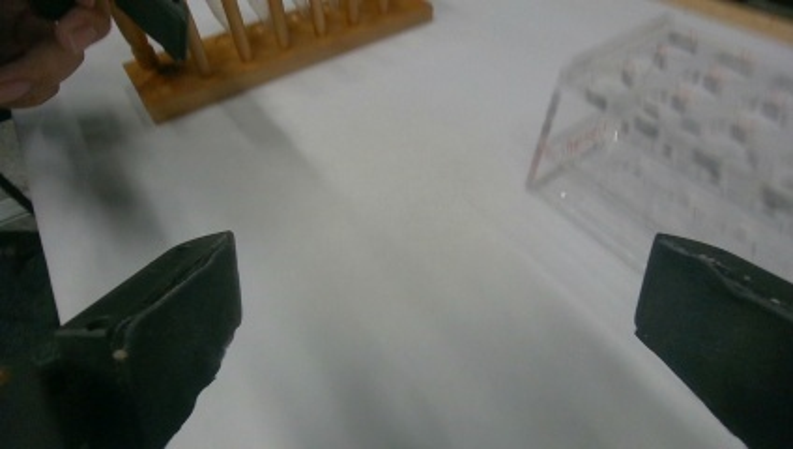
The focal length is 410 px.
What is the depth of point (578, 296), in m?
0.185
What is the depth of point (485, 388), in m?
0.160
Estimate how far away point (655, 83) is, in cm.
16.9
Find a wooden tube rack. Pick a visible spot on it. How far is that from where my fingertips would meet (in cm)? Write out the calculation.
Where the fingertips would meet: pixel (427, 247), depth ≈ 11.2 cm
Wooden tube rack: pixel (238, 58), depth ≈ 29.5 cm
Forward = object depth − fingertip depth = 29.5 − 11.2 = 18.3 cm
Right of the fingertips ≈ -12.3 cm
Down from the fingertips ≈ -12.7 cm
Total distance = √(forward² + right² + down²) = √(18.3² + (-12.3)² + (-12.7)²) = 25.4 cm
